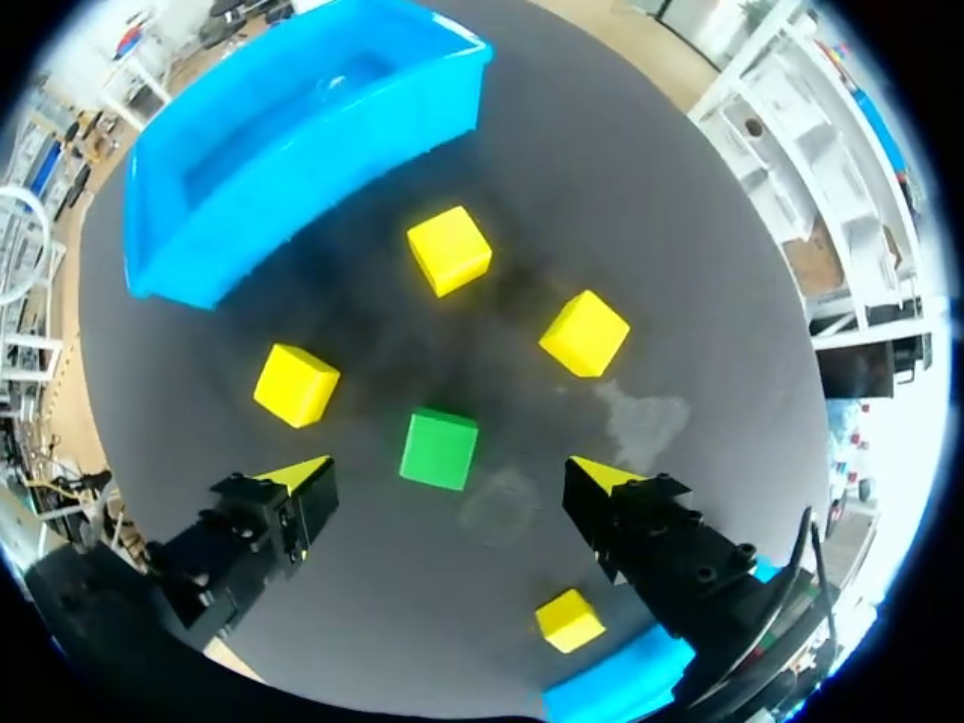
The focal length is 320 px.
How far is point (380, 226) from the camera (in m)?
0.169
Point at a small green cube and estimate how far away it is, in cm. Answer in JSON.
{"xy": [439, 448], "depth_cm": 13.2}
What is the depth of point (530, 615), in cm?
14.9
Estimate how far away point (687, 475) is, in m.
0.156
